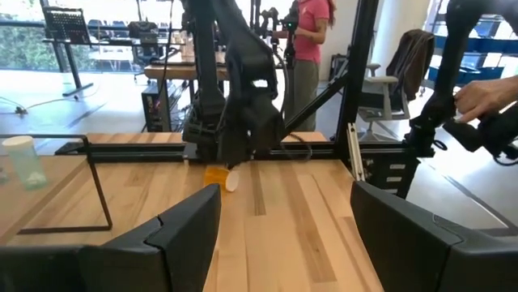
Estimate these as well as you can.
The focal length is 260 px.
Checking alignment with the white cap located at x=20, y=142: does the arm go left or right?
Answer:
Left.
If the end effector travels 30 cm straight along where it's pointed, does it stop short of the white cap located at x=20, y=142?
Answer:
Nope.
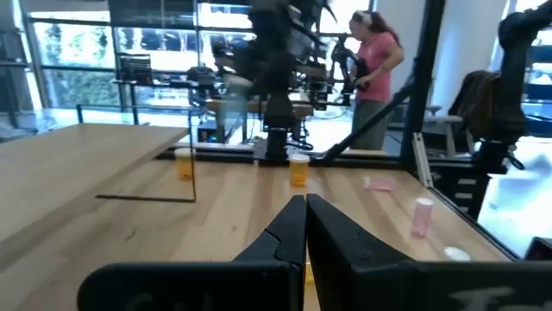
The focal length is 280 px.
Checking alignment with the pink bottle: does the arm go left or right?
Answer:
Right.
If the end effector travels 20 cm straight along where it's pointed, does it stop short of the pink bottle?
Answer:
Yep.
